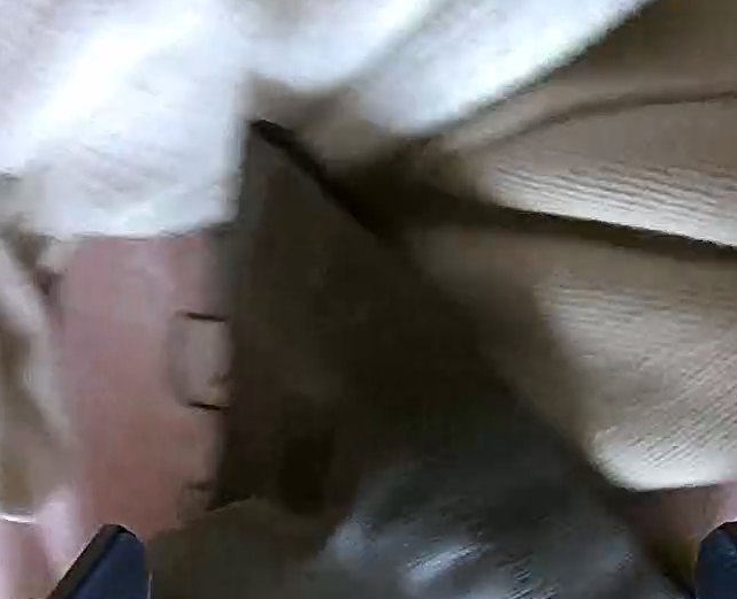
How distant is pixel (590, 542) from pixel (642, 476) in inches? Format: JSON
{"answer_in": 0.6}

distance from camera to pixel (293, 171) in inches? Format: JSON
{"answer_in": 5.8}

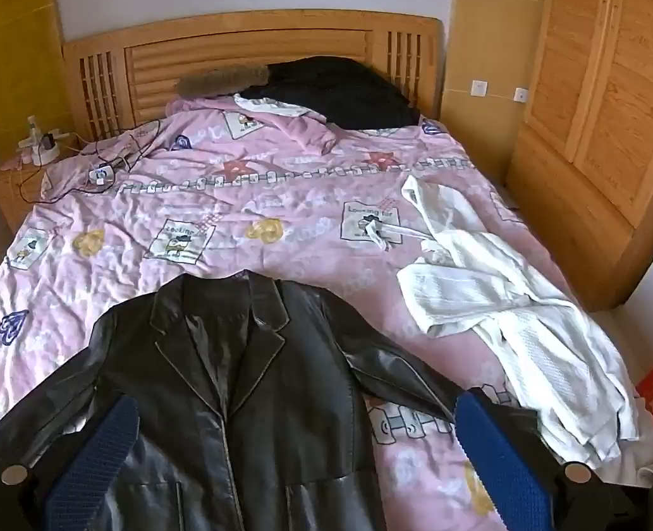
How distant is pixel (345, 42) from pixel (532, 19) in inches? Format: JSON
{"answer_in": 40.2}

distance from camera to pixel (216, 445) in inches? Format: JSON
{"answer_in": 24.4}

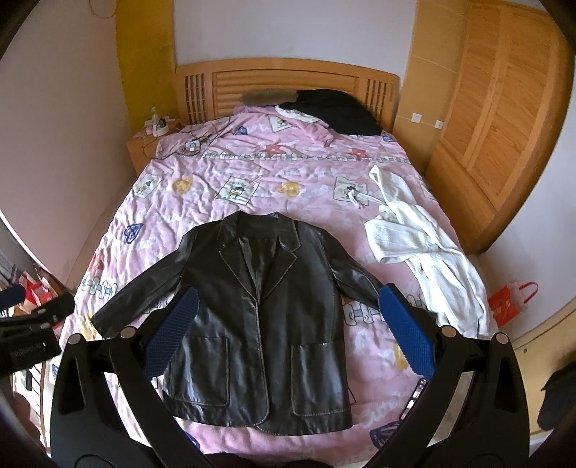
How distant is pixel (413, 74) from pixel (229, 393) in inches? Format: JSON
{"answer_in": 86.9}

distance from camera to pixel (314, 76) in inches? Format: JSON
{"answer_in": 55.3}

